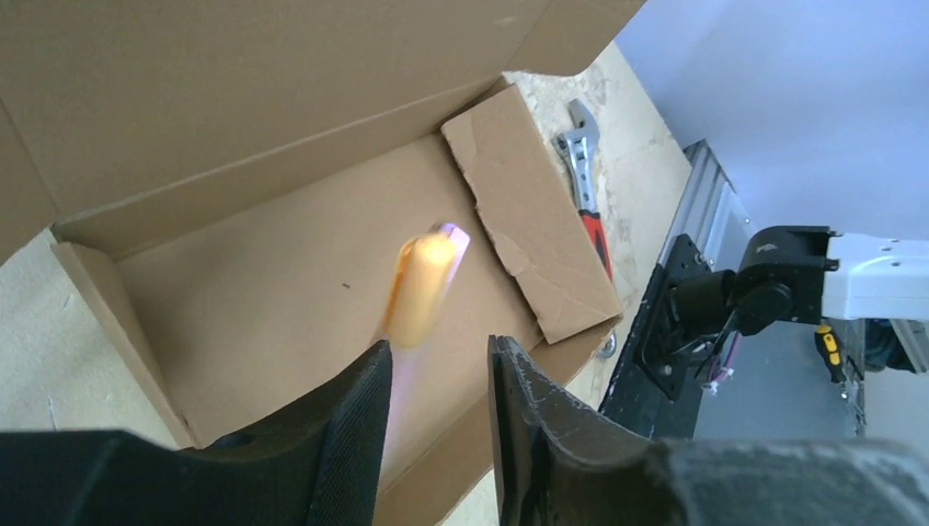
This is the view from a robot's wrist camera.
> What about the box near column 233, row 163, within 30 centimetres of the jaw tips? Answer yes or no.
yes
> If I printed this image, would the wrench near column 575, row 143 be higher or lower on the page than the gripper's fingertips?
higher
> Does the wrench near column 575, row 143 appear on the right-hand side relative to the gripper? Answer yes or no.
yes
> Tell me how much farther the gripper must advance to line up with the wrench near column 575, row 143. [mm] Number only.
318
